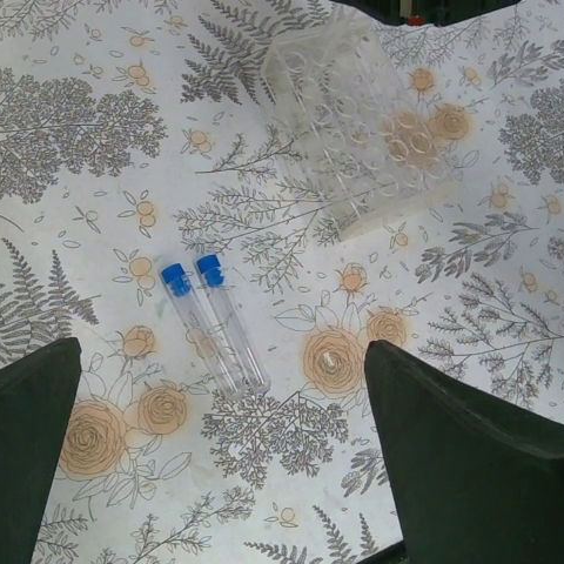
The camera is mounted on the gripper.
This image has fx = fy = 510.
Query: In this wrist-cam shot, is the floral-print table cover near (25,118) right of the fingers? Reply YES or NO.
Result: NO
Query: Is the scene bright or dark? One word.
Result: Bright
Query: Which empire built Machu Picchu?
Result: Machu Picchu was built by the Inca Empire.
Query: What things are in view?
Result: Two blue-capped tubes, a clear rack, a floral cloth, dark gripper fingers
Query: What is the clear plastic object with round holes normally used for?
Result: Holding tubes upright
